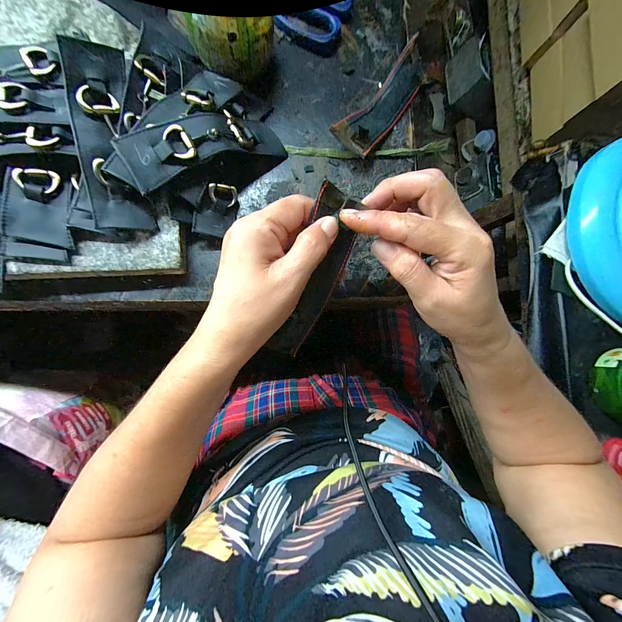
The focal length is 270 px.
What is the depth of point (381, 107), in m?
0.25
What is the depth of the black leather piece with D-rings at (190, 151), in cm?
21.6
